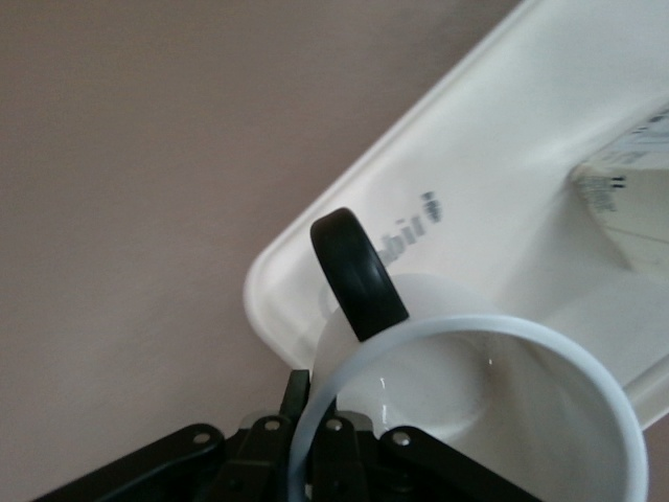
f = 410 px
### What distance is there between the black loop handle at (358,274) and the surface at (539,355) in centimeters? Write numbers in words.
Eight centimetres

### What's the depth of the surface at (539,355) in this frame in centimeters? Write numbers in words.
Fifteen centimetres

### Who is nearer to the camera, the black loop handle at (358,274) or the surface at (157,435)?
The black loop handle at (358,274)

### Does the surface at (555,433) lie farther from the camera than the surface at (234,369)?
Nope

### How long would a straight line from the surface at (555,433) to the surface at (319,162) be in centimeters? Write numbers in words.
Sixteen centimetres

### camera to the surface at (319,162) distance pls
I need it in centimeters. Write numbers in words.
Twenty-one centimetres

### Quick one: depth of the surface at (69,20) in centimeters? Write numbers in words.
Twenty centimetres

